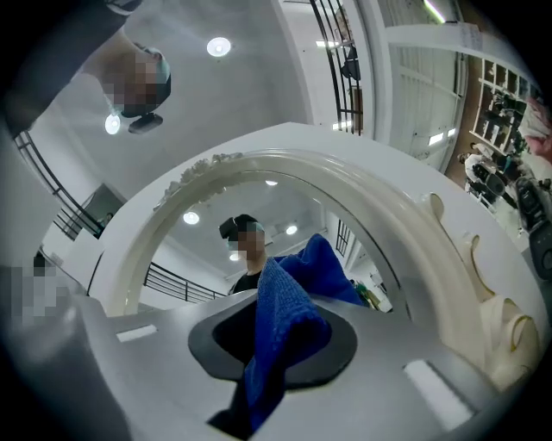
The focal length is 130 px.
Need the farther of point (258, 126) and point (358, 115) from the camera.
A: point (358, 115)
B: point (258, 126)
-> B
Which has the lower depth value, point (255, 121) or point (343, 114)?
A: point (255, 121)
B: point (343, 114)
-> B
Depth-wise, which is further back, point (265, 108) or point (232, 170)?
A: point (232, 170)
B: point (265, 108)
-> B
If I'm looking through this camera, how far away is point (173, 152)?
A: 2.83 m
B: 4.38 m
C: 10.48 m
D: 6.77 m
-> A
how far is point (173, 152) from point (343, 114) in real life
A: 4.37 m
B: 2.47 m
-> A
